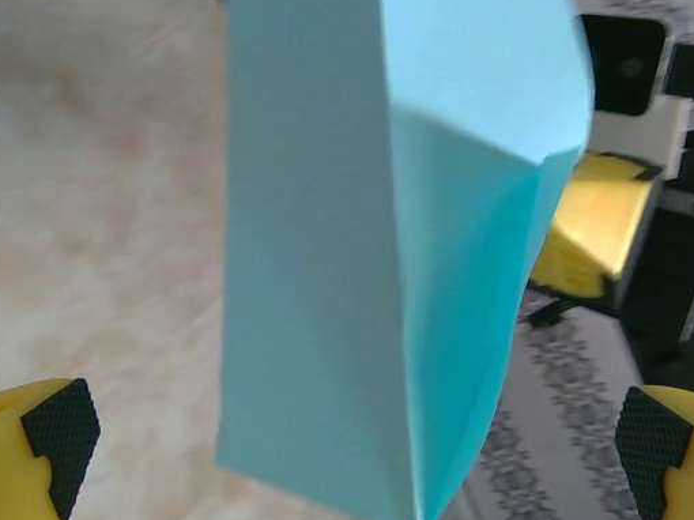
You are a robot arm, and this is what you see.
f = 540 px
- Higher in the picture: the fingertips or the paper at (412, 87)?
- The paper at (412, 87)
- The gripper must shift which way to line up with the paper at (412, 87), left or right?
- Right
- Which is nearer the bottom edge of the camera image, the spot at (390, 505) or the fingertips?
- The spot at (390, 505)
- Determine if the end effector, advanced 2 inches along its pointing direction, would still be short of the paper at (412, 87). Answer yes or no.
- Yes
